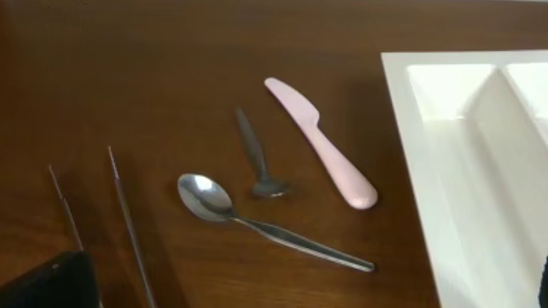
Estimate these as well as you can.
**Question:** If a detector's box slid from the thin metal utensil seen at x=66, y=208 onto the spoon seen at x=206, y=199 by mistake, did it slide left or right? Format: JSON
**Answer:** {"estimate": "right"}

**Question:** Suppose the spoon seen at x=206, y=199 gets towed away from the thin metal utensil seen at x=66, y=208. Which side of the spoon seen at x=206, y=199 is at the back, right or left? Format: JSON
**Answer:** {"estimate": "left"}

